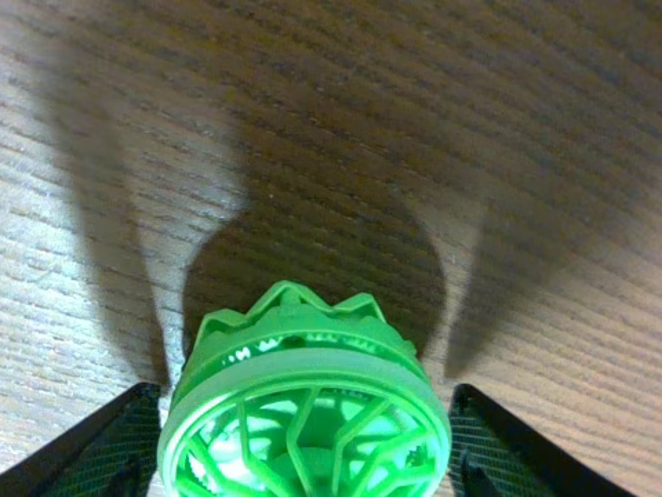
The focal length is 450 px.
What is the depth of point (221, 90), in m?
0.069
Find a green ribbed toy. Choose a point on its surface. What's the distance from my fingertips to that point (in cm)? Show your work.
Where the fingertips would meet: pixel (291, 408), depth ≈ 9.5 cm
Green ribbed toy: pixel (308, 416), depth ≈ 7.0 cm
Ahead = object depth - fingertip depth = 7.0 - 9.5 = -2.5 cm
Right of the fingertips ≈ 0.3 cm
Down from the fingertips ≈ -0.8 cm
Distance = √(ahead² + right² + down²) = √((-2.5)² + 0.3² + (-0.8)²) = 2.6 cm
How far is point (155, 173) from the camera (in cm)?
7.5
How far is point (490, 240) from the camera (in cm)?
8.5
